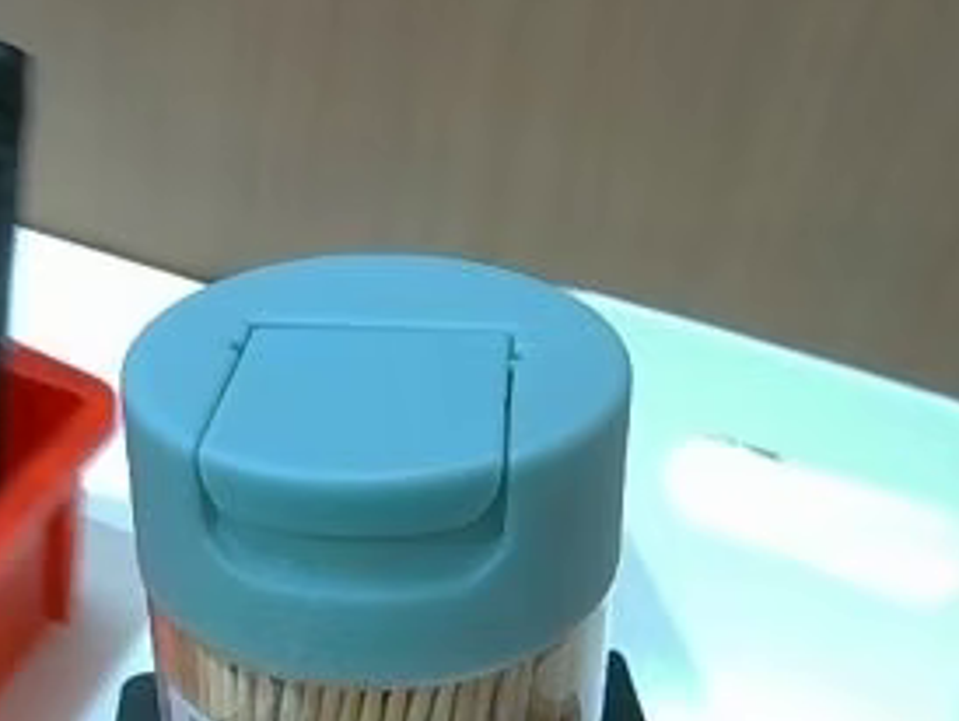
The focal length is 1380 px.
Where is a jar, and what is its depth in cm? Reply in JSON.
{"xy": [369, 439], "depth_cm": 10.6}
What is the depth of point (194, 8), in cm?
49.5
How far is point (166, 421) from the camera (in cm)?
10.9
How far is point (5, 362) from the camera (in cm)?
34.8
